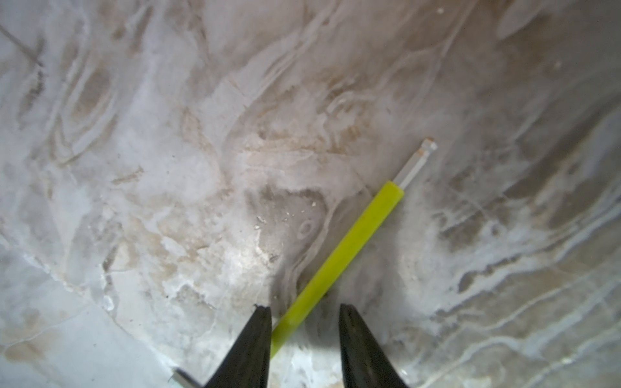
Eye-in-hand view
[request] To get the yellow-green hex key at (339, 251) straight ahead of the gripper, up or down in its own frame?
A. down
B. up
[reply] B. up
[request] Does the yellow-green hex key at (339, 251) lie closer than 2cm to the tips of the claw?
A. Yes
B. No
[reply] B. No
